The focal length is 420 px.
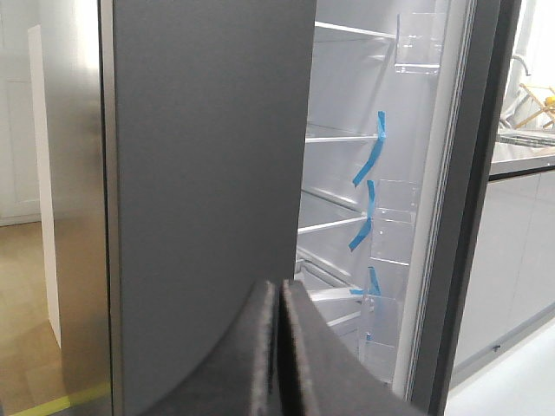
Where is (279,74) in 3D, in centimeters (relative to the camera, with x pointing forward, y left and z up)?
(67.4, -0.2, 18.0)

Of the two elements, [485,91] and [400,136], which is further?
[400,136]

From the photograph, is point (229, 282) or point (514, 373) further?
point (514, 373)

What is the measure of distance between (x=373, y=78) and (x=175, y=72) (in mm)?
592

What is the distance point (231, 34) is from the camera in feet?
2.02

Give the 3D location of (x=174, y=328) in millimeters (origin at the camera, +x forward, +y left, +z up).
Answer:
(675, 163, -221)

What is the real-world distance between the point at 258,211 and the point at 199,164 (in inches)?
5.41

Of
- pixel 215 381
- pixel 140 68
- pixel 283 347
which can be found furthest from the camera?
pixel 140 68

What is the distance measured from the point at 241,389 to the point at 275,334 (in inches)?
1.21

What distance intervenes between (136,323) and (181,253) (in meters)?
0.12

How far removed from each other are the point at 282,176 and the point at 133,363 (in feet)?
1.22

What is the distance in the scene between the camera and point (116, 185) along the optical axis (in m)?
0.58

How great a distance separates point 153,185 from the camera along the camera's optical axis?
0.60 metres

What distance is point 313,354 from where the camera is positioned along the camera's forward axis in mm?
74

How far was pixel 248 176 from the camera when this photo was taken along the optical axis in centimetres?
68.7

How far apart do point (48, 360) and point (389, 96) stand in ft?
4.79

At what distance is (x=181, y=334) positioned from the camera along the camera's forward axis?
0.69 meters

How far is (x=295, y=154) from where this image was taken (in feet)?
2.40

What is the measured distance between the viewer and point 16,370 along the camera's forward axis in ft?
4.86

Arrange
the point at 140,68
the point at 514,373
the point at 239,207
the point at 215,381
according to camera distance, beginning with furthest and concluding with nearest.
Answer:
1. the point at 514,373
2. the point at 239,207
3. the point at 140,68
4. the point at 215,381

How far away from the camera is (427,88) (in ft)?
2.94

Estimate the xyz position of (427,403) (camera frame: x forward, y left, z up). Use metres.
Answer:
(0.939, -0.326, -0.470)

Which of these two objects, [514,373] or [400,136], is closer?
[400,136]
